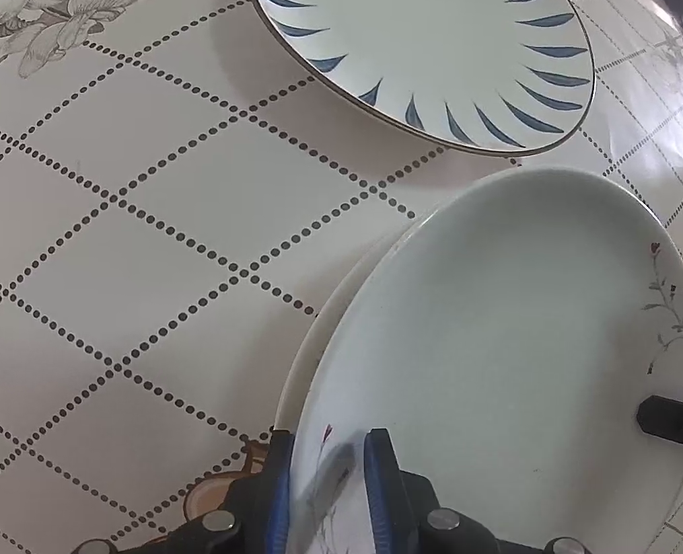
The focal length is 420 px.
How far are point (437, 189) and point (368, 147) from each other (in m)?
0.035

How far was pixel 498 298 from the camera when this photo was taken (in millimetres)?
144

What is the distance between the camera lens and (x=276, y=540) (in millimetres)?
70

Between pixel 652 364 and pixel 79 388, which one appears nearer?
pixel 79 388

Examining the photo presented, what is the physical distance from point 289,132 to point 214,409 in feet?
0.375

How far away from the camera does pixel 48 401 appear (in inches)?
5.17

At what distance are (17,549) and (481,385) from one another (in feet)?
0.750

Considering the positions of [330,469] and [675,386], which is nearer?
[330,469]

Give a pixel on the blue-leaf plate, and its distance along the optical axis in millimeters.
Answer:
(419, 18), 181 millimeters

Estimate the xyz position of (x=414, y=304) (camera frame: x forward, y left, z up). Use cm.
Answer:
(12.7, -2.3, -0.8)

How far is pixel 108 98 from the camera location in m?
0.145

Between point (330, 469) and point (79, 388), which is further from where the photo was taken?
point (79, 388)

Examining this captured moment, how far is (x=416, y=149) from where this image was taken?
17.5 cm

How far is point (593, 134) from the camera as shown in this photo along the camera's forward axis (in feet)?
0.668

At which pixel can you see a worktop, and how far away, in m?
(69, 253), 0.138 m

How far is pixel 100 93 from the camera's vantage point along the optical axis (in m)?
0.144

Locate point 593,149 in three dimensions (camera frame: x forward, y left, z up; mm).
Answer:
(202, -146, 80)

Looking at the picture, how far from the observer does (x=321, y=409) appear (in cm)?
11.0

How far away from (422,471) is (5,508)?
19.1 cm

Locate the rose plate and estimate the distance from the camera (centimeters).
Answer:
[501, 360], 15.1 centimeters
